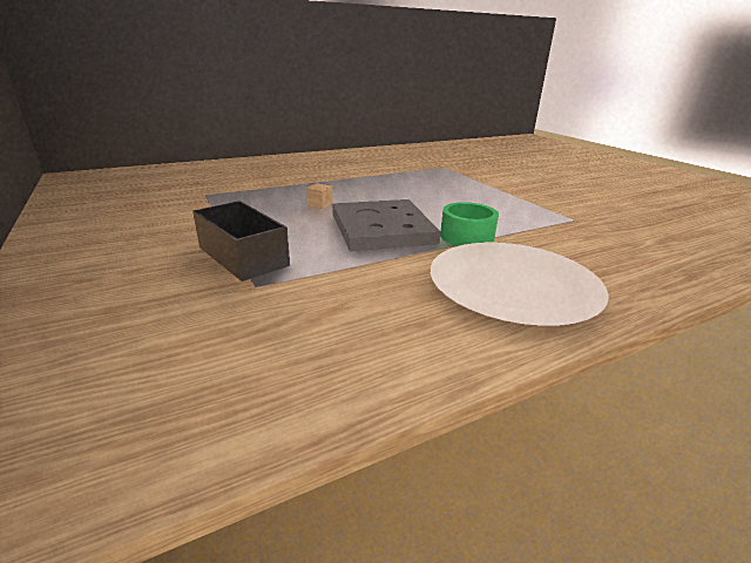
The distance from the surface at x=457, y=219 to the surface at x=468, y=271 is 108 millimeters.
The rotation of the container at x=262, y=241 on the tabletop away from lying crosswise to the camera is 48°.
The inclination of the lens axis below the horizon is 29°.
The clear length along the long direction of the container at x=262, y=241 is 139 millimeters.
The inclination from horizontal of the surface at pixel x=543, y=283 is 0°.
